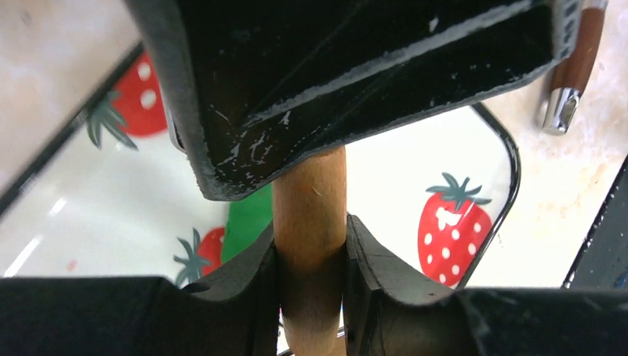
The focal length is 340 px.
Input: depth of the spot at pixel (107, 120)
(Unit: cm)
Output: 18.5
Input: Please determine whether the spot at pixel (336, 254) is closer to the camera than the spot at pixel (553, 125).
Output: yep
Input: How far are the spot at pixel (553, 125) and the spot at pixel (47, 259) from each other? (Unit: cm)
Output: 36.3
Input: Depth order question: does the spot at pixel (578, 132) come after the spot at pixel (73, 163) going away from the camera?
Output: yep
